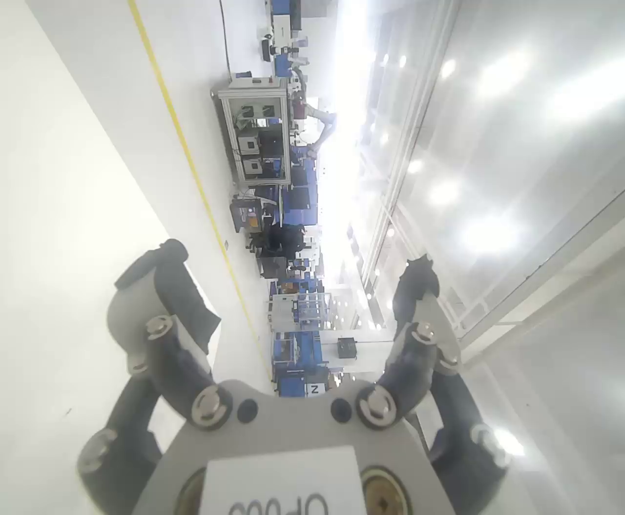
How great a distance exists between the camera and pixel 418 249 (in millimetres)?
6380

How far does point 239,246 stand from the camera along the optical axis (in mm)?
3538

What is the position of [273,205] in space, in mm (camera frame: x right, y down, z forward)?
(-445, -835, 3599)

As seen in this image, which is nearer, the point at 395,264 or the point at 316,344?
the point at 316,344

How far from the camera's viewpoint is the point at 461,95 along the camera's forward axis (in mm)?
4609

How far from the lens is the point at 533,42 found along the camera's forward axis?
3404 mm

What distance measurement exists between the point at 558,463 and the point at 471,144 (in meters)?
6.245

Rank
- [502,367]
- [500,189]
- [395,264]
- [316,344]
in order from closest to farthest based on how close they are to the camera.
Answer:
[500,189], [502,367], [316,344], [395,264]

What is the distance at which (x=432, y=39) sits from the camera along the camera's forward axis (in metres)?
4.669

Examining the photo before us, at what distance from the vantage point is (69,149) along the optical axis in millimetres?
328

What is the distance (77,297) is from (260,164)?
10.759 ft

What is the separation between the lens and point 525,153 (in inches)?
147.59

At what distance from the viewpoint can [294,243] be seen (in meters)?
4.387

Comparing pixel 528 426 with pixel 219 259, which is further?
pixel 528 426

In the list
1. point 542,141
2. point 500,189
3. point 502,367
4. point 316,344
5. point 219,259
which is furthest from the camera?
point 316,344

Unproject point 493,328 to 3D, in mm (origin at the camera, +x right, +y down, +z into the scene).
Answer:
(4132, 1566, 4666)

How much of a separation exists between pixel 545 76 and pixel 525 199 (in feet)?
6.075

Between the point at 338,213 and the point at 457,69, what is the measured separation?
13.213 feet

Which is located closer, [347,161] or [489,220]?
[489,220]

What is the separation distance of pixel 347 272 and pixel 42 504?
7584 mm

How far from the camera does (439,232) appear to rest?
5695 mm

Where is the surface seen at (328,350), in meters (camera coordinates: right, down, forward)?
(0.876, 2.925, 6.726)

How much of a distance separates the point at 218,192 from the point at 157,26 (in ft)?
4.698
